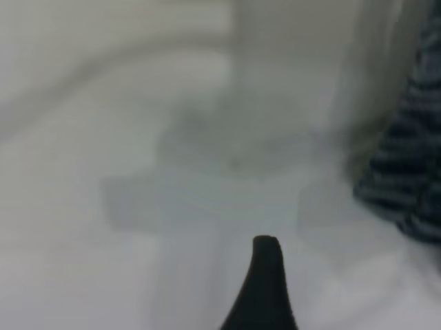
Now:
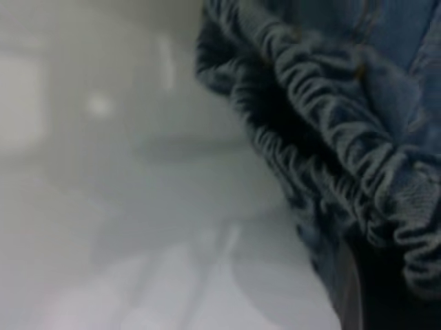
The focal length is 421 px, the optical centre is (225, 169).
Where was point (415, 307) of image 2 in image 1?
on the gripper
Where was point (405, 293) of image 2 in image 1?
on the gripper
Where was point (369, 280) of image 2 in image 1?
on the gripper
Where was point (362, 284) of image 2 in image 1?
on the gripper
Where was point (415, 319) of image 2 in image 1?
on the gripper
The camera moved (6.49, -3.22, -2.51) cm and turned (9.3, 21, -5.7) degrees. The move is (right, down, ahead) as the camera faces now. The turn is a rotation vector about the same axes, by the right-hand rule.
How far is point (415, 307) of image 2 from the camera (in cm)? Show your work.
Match in image 1: it moves with the camera, so can't triangulate
Depth by eye ≈ 9.3 cm
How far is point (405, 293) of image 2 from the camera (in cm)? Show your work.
Match in image 1: it moves with the camera, so can't triangulate
Depth by eye ≈ 9.8 cm
